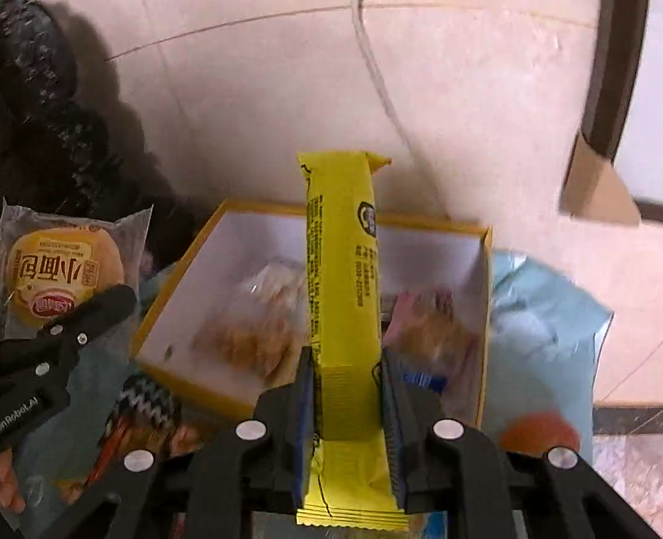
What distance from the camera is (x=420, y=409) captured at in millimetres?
88

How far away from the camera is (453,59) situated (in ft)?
0.98

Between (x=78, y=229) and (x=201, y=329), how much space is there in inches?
11.47

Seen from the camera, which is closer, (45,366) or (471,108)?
(45,366)

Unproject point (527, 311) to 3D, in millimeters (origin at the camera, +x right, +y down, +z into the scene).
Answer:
(229, 50, 397)

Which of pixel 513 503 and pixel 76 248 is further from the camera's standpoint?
pixel 76 248

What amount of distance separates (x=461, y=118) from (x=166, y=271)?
420 mm

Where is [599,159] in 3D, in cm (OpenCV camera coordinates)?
(24.5, -10.1, 27.2)

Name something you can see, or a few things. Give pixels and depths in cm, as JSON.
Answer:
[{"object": "light blue cloth", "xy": [539, 329], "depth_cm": 38.8}, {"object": "long yellow snack bar", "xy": [343, 305], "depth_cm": 11.4}, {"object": "open yellow box", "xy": [208, 256], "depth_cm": 43.9}]

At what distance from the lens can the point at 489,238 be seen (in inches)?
13.84

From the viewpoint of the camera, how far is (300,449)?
0.246ft

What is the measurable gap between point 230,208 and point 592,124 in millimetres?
417

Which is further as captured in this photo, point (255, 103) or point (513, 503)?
point (255, 103)

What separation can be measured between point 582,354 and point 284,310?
35.9 cm

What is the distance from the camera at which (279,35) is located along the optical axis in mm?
326

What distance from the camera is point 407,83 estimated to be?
0.33 metres

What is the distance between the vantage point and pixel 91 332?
149 millimetres

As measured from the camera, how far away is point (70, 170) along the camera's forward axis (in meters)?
0.46
